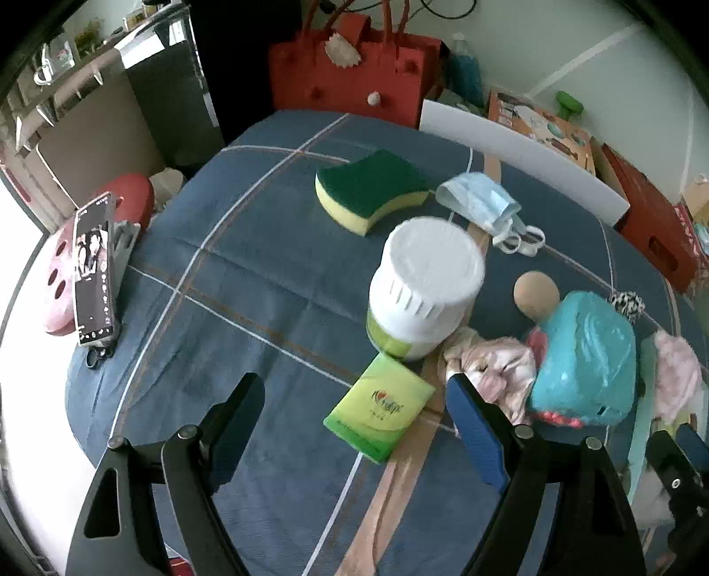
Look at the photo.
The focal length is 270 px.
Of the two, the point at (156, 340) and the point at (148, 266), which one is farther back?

the point at (148, 266)

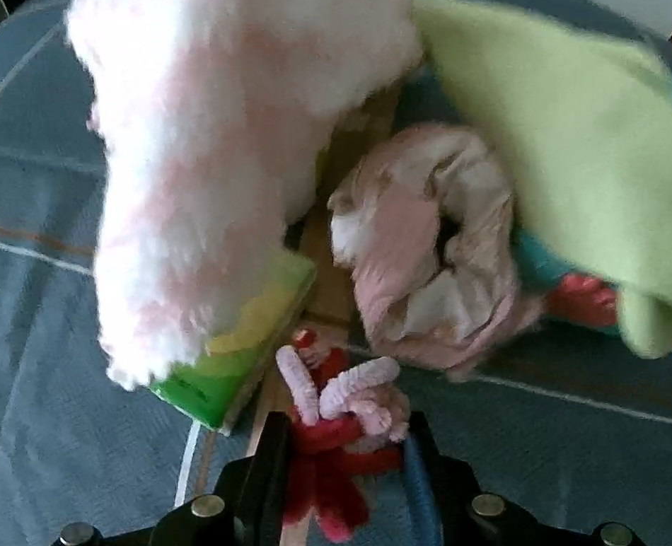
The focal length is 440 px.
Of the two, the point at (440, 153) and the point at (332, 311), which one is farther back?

the point at (332, 311)

